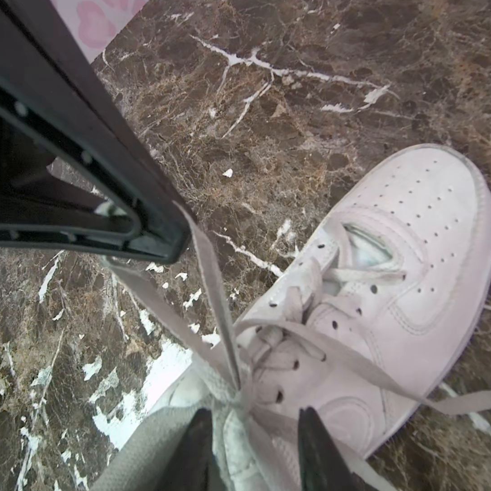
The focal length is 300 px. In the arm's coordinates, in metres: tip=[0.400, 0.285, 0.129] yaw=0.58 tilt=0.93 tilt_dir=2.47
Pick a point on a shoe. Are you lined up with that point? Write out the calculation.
Shoe: at (347, 344)
Spot straight below the gripper: (279, 417)
Error right in the picture ≈ 0.026 m
Error up in the picture ≈ 0.027 m
Picture right, in the arm's axes = (cos(yaw), sin(yaw)) = (cos(0.58), sin(0.58)) = (0.836, 0.548)
Picture up, in the arm's axes = (-sin(yaw), cos(yaw)) = (-0.548, 0.836)
Move = error right × picture right + error up × picture up = 0.026 × (0.836, 0.548) + 0.027 × (-0.548, 0.836) = (0.007, 0.037) m
Goal = tip + move = (0.400, 0.285) + (0.007, 0.037) = (0.407, 0.322) m
Length of the move = √(0.007² + 0.037²) = 0.038 m
Lined up (within 0.02 m)? 0.038 ≥ 0.02, so no
